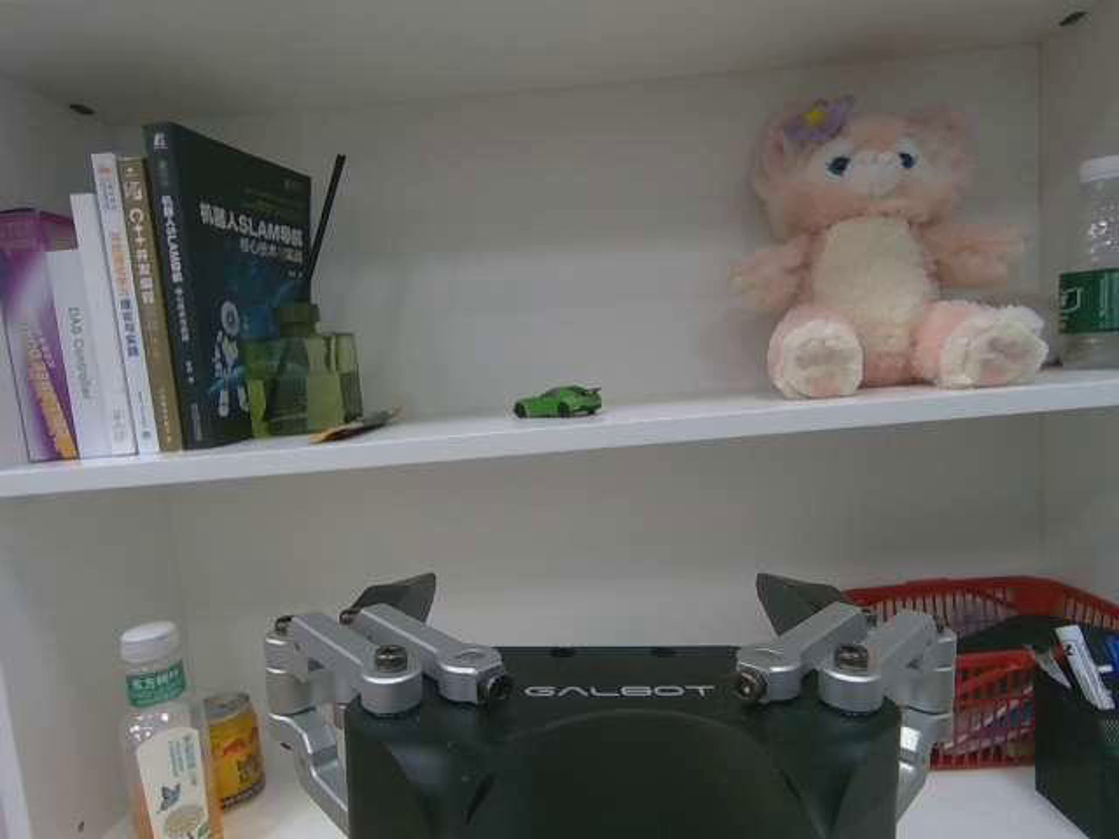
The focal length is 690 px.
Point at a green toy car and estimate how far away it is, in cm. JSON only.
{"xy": [556, 401], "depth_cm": 56.7}
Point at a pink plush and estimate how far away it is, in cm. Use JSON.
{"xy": [880, 256], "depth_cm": 59.5}
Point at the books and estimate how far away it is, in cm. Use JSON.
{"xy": [132, 299], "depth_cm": 54.5}
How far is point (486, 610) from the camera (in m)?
0.77
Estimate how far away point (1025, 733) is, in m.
0.60
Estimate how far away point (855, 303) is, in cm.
58.9
